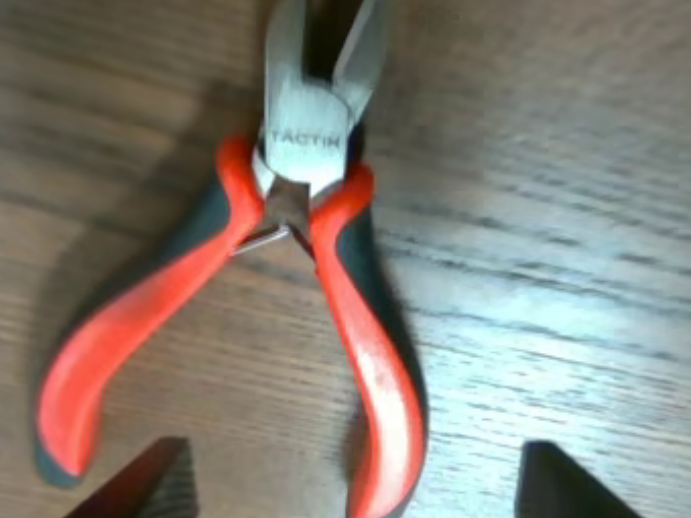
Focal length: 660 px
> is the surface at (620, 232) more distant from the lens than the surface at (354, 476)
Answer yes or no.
No
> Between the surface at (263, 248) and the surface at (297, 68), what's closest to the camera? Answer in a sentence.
Between the surface at (263, 248) and the surface at (297, 68), the one that comes first in depth is the surface at (297, 68).
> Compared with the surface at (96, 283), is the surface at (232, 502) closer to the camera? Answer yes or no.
No
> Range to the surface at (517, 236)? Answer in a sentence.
The distance from the camera to the surface at (517, 236) is 11.5 centimeters.
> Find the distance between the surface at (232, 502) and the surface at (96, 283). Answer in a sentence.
The 3D distance between the surface at (232, 502) and the surface at (96, 283) comes to 6.2 centimeters.
